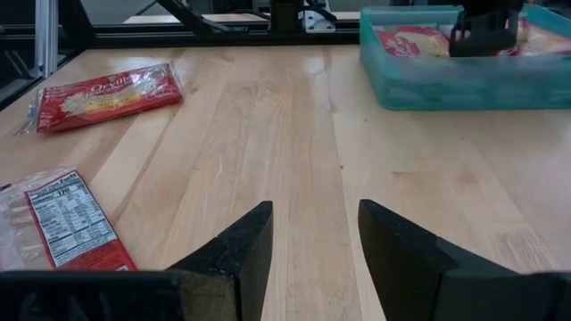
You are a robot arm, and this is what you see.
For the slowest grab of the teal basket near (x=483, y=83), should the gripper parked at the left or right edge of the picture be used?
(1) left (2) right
1
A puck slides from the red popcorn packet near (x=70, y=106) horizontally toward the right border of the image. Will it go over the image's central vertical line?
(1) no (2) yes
2
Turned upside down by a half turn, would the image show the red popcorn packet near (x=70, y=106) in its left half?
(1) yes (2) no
2
